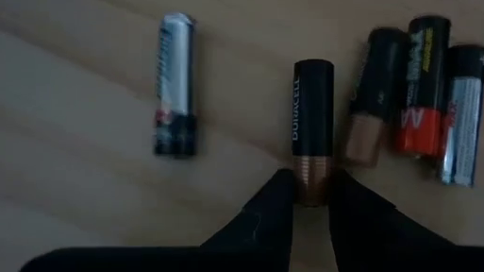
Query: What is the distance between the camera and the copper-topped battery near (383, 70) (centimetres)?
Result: 10.4 centimetres or so.
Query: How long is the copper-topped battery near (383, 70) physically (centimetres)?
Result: Roughly 4.9 centimetres at its longest.
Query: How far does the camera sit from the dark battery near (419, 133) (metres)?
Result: Around 0.102 metres.
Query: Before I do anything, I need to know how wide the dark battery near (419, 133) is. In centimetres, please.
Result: 1.3 centimetres, roughly.
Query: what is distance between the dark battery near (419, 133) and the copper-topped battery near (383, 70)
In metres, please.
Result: Roughly 0.024 metres in a straight line.
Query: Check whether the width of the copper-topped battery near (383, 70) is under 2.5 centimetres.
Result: yes
